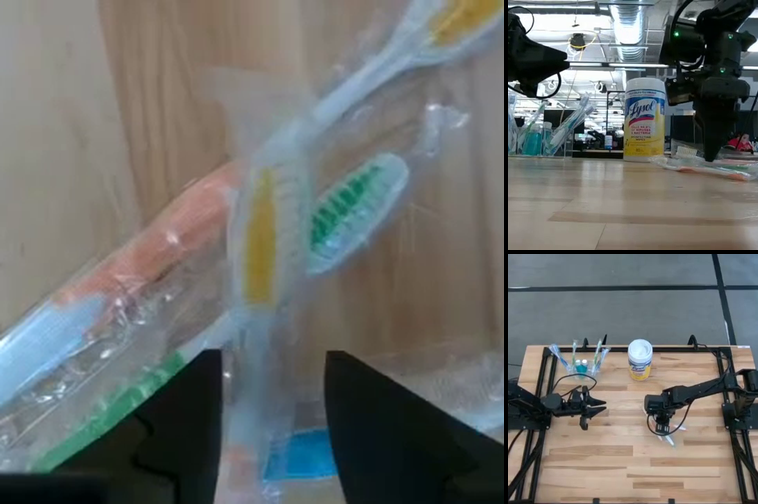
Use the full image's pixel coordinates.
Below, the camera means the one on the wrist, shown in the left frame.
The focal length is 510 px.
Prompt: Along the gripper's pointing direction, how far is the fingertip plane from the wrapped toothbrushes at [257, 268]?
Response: 0.6 inches.

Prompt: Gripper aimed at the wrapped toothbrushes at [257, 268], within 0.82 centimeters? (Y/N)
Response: N.

